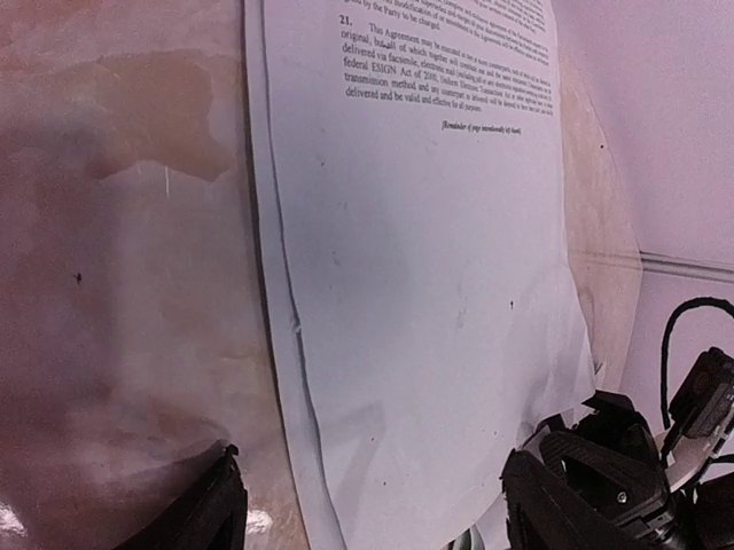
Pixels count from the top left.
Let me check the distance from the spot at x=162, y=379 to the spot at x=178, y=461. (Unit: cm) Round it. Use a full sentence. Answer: The actual distance between the spot at x=162, y=379 and the spot at x=178, y=461 is close to 2 cm.
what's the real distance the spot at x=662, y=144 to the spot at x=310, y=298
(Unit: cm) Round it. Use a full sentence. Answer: The spot at x=662, y=144 and the spot at x=310, y=298 are 43 cm apart.
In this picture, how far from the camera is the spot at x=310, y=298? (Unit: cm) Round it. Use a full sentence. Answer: Looking through the camera, the spot at x=310, y=298 is about 11 cm away.
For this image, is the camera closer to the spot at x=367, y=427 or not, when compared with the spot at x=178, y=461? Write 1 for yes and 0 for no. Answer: 0
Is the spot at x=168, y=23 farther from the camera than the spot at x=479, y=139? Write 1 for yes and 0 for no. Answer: 0
